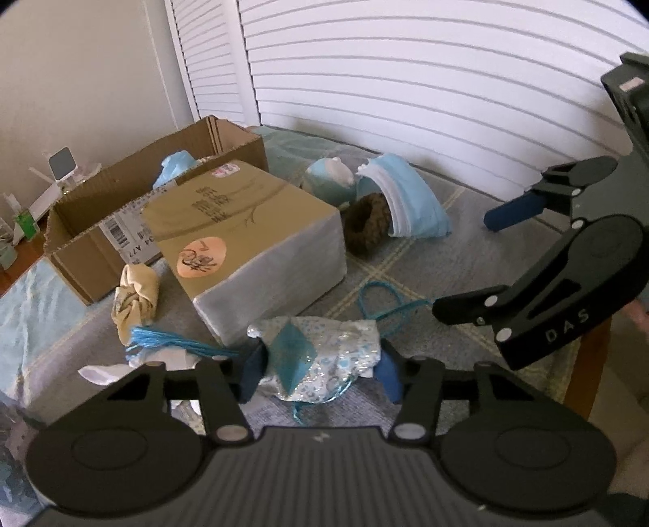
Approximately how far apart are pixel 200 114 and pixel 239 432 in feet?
3.140

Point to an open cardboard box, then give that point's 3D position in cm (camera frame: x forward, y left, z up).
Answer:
(81, 259), at (19.4, 19.9, 1.1)

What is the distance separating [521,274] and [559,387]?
0.092 m

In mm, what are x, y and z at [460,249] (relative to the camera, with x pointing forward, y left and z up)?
(216, -106, 18)

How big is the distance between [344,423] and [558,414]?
0.356 feet

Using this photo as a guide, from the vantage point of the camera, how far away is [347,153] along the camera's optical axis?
0.330 meters

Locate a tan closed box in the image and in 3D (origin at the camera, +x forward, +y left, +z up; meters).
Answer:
[251, 227], at (0.164, 0.039, 0.025)

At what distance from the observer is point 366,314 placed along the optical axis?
187mm

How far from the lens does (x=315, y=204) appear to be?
0.176 meters

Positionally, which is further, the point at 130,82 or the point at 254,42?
the point at 130,82

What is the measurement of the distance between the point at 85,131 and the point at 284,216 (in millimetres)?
893

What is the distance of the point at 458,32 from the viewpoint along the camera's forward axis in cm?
18.9

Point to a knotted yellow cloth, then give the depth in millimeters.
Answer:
(136,300), 193 millimeters

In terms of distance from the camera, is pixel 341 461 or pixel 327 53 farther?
pixel 327 53

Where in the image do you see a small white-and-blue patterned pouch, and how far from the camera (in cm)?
(324, 356), 12.9 cm

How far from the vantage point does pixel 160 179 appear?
0.280 metres

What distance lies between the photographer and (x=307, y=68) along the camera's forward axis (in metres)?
0.352

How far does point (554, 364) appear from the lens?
0.452 feet

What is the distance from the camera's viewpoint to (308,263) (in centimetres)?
17.4

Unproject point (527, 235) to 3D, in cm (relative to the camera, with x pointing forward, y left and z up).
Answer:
(21.9, -17.8, 3.3)

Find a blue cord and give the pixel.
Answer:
(381, 300)

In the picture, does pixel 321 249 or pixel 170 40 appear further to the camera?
pixel 170 40

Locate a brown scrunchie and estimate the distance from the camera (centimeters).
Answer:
(367, 220), 21.3 centimeters
